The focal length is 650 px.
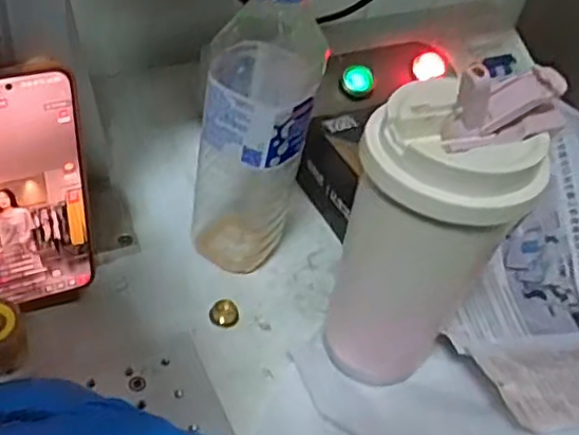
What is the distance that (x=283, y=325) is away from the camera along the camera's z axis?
458mm

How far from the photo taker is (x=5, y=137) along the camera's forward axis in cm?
35.9

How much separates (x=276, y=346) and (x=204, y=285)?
72mm

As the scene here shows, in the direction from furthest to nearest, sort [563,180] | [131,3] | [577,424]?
[131,3] > [563,180] > [577,424]

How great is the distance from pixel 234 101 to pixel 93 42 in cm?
39.1

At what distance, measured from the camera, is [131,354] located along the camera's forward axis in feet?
1.355

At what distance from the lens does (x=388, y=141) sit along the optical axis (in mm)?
328

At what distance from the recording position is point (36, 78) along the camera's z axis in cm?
35.3

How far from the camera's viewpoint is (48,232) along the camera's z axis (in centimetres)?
40.5

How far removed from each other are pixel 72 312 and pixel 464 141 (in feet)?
0.896

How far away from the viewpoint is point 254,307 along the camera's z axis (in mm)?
464

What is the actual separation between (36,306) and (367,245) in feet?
0.757

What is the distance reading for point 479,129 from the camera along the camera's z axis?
329mm

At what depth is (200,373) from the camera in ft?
1.350

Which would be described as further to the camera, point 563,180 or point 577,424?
point 563,180

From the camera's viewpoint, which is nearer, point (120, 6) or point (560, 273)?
point (560, 273)

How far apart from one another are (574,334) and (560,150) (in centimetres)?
13.8

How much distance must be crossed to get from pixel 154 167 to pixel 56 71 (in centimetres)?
21.4

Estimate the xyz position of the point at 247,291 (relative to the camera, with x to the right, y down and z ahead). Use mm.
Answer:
(-32, 54, 473)

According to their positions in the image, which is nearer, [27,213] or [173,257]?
[27,213]

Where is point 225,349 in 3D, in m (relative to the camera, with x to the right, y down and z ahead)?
(-0.044, 0.089, 0.431)

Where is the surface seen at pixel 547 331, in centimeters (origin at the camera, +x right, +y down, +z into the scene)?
(17.2, 7.9, 47.2)

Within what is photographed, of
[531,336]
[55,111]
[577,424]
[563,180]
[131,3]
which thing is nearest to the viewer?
[55,111]
